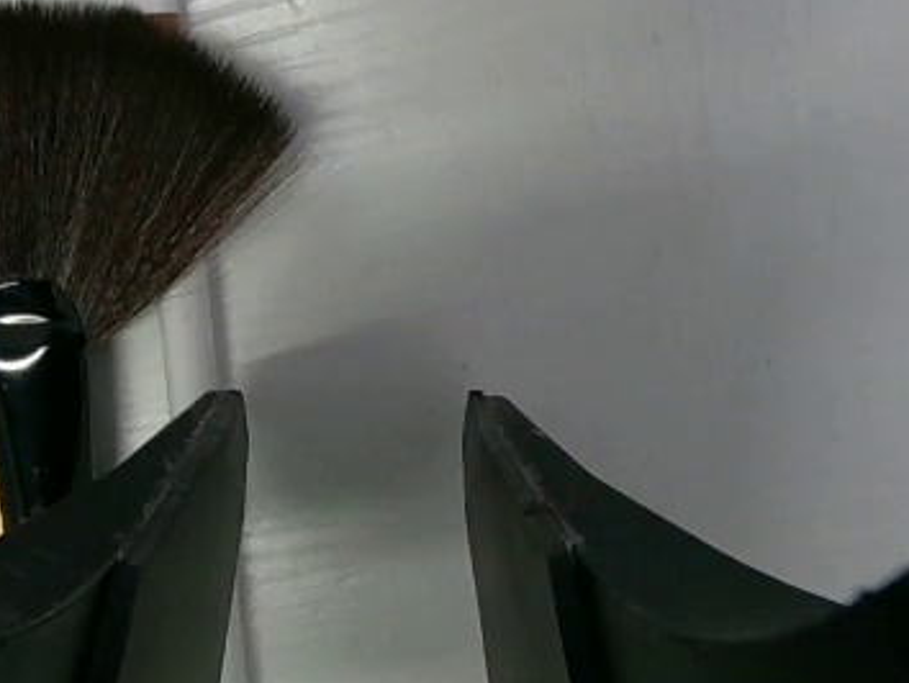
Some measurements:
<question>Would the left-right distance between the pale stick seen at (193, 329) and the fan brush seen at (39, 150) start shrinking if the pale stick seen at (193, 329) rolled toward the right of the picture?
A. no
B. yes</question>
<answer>A.</answer>
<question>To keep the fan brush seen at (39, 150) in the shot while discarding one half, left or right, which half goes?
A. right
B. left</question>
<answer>A.</answer>
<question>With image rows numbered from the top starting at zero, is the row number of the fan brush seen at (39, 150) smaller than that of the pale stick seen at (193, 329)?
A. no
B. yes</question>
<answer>B.</answer>
